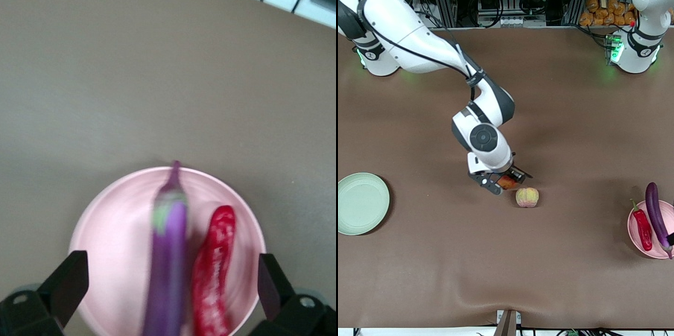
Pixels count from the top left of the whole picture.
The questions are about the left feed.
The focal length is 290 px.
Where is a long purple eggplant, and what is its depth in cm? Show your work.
Location: (168, 264)
Opposite edges: (151, 248), (185, 251)
Size in the image = sqrt((185 - 151)^2 + (251 - 248)^2) = 34 px
Actual size ≈ 3.2 cm
Distance from the camera = focal length * actual size / size in the image = 290 * 3.2 / 34 = 27.3 cm
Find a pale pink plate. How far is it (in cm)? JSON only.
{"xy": [112, 231], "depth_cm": 30.9}
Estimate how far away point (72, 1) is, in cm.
31.9
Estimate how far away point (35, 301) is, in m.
0.11
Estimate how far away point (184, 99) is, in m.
0.32
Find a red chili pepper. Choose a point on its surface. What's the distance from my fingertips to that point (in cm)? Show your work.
Where the fingertips would meet: at (173, 269), depth ≈ 16.4 cm
Red chili pepper: at (212, 269), depth ≈ 27.7 cm
Forward = object depth - fingertip depth = 27.7 - 16.4 = 11.3 cm
Right of the fingertips ≈ 3.1 cm
Down from the fingertips ≈ 4.3 cm
Straight-line distance = sqrt(forward^2 + right^2 + down^2) = sqrt(11.3^2 + 3.1^2 + 4.3^2) = 12.5 cm
